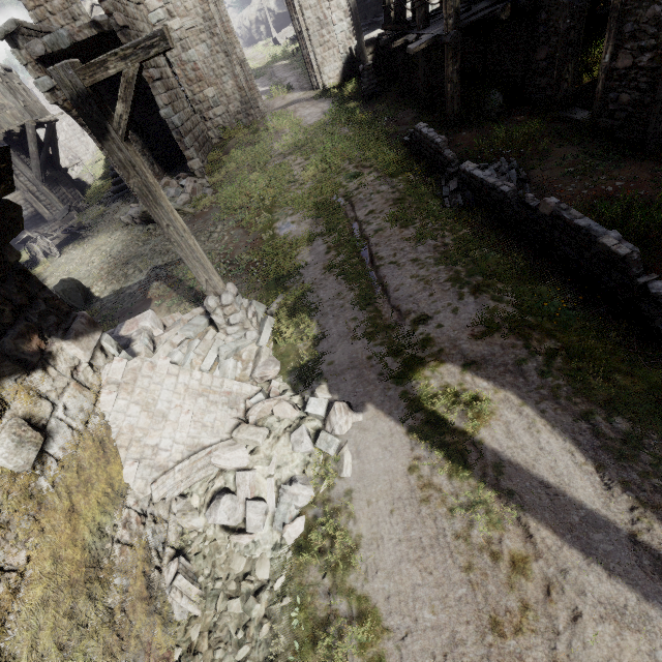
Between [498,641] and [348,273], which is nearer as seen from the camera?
[498,641]

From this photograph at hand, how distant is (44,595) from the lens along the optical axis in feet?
9.27

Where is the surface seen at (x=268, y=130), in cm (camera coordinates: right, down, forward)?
(-308, -986, 1631)

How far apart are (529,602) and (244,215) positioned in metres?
11.2

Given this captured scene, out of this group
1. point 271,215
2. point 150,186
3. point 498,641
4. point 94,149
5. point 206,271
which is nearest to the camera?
point 498,641

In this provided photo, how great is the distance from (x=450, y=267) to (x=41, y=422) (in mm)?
6370

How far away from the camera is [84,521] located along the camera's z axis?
342 cm

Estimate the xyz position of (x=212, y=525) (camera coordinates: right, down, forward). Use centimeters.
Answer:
(-165, 271, 460)

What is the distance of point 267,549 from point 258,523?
36 cm

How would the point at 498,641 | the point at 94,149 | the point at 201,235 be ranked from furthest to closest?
the point at 94,149, the point at 201,235, the point at 498,641

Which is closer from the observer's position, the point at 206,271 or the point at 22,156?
the point at 206,271

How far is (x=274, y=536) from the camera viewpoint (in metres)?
4.23

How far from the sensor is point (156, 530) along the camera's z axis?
4.29 meters

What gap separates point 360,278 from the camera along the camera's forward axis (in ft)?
23.1

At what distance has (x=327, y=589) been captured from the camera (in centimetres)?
363

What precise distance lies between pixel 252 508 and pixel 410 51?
12282 mm

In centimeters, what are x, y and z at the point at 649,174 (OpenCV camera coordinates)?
(620, -306, 645)

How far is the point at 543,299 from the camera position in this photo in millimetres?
5133

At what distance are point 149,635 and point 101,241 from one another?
1606 cm

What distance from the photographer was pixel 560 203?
5418 millimetres

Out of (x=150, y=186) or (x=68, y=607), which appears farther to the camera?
(x=150, y=186)

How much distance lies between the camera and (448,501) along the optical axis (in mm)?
3770

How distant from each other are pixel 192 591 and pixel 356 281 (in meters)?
5.58
